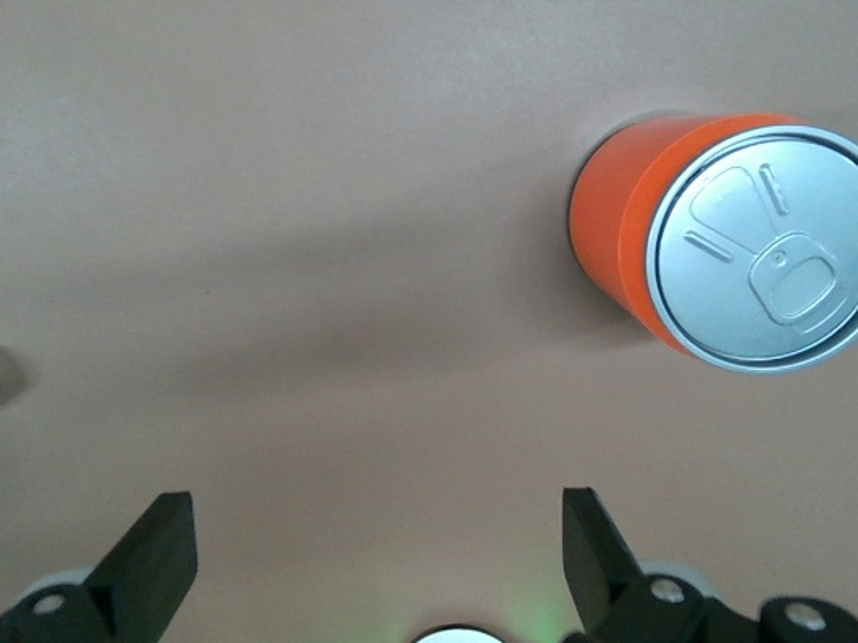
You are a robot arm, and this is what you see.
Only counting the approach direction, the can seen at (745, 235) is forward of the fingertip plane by 24.2 centimeters.
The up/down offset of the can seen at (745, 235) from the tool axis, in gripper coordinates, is 5.5 centimeters up.
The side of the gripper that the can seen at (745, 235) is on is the right.
